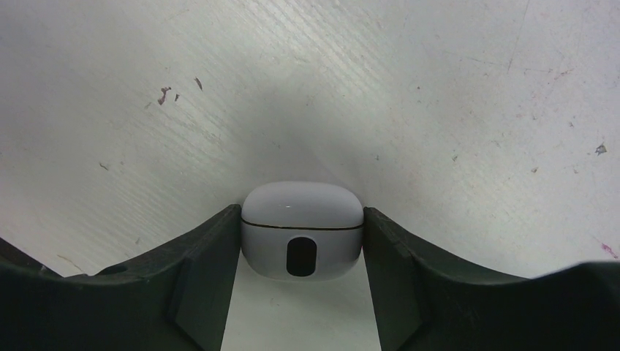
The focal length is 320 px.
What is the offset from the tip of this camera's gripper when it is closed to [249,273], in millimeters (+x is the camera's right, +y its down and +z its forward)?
(-27, 32, 12)

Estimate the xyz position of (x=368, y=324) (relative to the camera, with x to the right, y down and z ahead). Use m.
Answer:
(0.033, 0.081, 0.171)

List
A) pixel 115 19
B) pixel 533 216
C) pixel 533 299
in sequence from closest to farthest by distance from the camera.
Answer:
pixel 533 299
pixel 115 19
pixel 533 216

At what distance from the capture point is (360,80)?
0.137 metres

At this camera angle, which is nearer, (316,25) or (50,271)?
(316,25)

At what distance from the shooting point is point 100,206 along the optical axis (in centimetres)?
15.0

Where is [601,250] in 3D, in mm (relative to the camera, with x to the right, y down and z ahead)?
(152, 39, 162)

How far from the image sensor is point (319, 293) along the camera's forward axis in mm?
165

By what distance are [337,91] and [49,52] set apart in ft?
0.401

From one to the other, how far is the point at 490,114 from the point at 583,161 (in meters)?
0.053

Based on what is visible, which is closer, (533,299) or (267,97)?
(533,299)

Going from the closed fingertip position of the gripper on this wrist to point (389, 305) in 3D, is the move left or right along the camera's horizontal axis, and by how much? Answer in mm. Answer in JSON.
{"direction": "right", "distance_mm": 29}

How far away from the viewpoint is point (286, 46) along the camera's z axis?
13.3cm

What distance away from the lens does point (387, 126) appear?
0.467 ft

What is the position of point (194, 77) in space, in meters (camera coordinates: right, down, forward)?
(-0.048, -0.042, 0.135)

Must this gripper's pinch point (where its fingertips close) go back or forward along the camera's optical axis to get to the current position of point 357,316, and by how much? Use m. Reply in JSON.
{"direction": "forward", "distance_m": 0.020}

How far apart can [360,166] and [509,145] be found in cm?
7.0

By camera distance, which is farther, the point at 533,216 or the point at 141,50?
the point at 533,216

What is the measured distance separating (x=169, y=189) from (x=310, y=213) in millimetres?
70

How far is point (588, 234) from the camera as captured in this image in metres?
0.159

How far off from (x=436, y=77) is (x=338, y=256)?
8.8 centimetres

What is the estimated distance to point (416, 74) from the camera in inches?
5.38

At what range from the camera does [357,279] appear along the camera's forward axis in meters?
0.163

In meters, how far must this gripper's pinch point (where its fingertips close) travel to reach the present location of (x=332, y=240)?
0.025

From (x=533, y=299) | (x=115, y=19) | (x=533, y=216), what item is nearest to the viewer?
(x=533, y=299)

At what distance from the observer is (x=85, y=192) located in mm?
148
